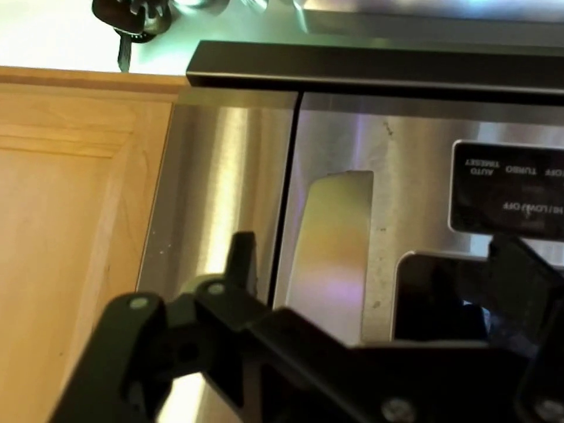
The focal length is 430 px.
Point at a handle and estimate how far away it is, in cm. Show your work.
Location: (333, 252)
Edge pixels: (294, 250), (367, 258)
Size in the image = sqrt((367 - 294)^2 + (258 - 250)^2) = 73 px
Physical size ≈ 3.4 cm
Depth = focal length * physical size / size in the image = 430 * 3.4 / 73 = 20.0 cm
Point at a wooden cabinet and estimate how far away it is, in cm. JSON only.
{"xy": [20, 235], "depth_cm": 34.4}
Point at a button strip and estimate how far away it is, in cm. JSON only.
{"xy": [549, 191], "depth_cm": 21.1}
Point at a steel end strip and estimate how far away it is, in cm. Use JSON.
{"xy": [208, 194], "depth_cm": 24.0}
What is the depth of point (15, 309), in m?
0.330
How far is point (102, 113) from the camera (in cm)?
34.2
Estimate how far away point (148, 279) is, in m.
0.237
